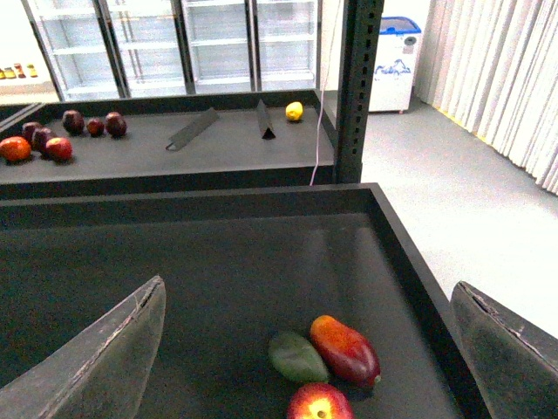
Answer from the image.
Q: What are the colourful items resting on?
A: Dark, shallow trays or bins
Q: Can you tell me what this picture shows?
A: Several fruit- or vegetable-like items in red, green, orange and yellow lie in large dark trays, with pale shelving behind them and a gripper's fingers at the near edges.
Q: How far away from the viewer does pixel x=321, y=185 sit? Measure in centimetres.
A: Approximately 83.6 centimetres.
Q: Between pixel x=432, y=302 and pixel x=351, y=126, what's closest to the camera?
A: Going with pixel x=432, y=302.
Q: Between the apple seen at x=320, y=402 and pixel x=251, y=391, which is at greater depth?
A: pixel x=251, y=391
